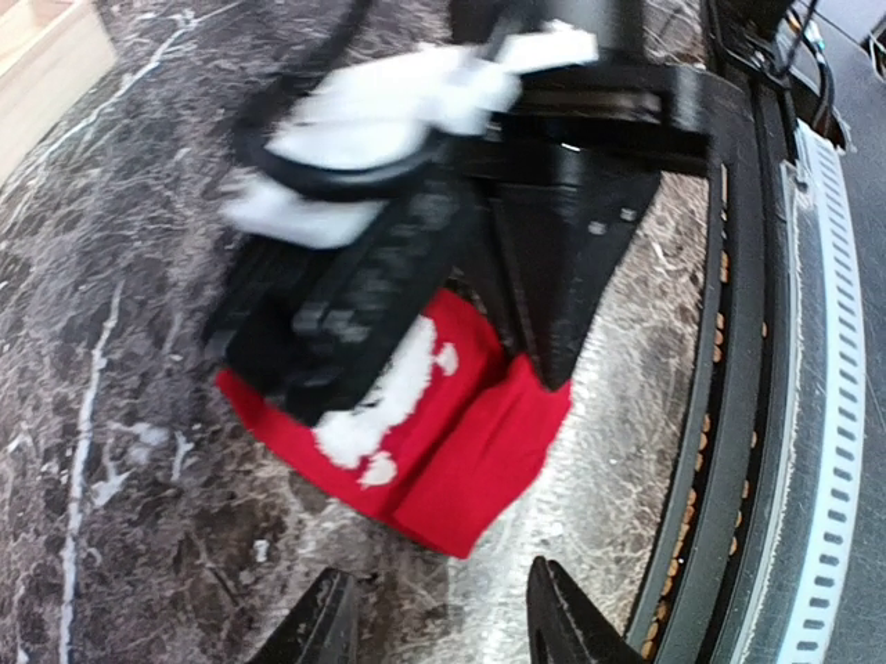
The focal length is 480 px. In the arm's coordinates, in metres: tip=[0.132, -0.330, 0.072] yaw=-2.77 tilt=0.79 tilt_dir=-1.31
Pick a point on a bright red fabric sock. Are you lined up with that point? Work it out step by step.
Bright red fabric sock: pixel (471, 472)
Where the gripper would land, going straight down: (419, 554)
Offset right in the image ≈ 0.015 m
Offset up in the image ≈ 0.027 m
Image right, in the arm's axes = (cos(yaw), sin(yaw)) = (cos(-2.77), sin(-2.77)) = (-0.932, -0.363)
Image up, in the arm's axes = (-sin(yaw), cos(yaw)) = (0.363, -0.932)
Move = offset right × image right + offset up × image up = 0.015 × (-0.932, -0.363) + 0.027 × (0.363, -0.932) = (-0.004, -0.031) m
Goal = tip + move = (0.132, -0.330) + (-0.004, -0.031) = (0.128, -0.361) m
Length of the move = √((-0.004)² + (-0.031)²) = 0.031 m
Lined up (within 0.02 m)? 0.031 ≥ 0.02, so no
